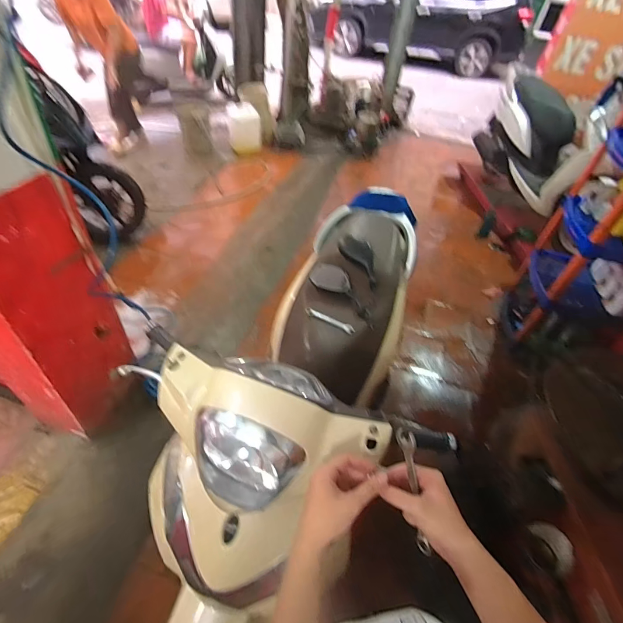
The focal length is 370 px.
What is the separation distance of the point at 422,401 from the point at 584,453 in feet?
2.723

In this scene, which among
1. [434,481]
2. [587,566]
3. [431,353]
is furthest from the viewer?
[431,353]

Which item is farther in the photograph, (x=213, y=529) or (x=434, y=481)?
(x=213, y=529)

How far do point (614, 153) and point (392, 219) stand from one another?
112.7cm

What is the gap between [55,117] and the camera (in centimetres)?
194.8

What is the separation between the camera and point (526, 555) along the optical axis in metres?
1.044

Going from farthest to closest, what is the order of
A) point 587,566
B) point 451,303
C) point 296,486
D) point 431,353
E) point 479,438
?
point 451,303
point 431,353
point 479,438
point 587,566
point 296,486

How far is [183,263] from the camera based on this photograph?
271.7cm

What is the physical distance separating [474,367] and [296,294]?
4.039ft

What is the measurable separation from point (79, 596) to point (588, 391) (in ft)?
5.647

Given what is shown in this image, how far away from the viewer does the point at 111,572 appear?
4.203ft

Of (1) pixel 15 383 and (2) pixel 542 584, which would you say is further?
(1) pixel 15 383

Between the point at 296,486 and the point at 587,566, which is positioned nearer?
the point at 296,486

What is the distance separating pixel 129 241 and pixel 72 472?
1.498 m

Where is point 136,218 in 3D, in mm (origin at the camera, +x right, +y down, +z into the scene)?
(-1149, -610, 2436)

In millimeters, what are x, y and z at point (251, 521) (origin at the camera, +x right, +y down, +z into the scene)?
(-106, 369, 654)

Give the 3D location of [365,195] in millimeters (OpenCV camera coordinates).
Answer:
(222, -477, 1531)

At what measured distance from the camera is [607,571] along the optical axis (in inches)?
37.47

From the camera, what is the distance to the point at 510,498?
3.592 ft

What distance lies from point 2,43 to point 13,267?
51.5 cm

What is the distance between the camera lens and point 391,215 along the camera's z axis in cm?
144.3

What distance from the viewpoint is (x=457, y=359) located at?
80.98 inches

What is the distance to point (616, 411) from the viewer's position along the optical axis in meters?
1.007
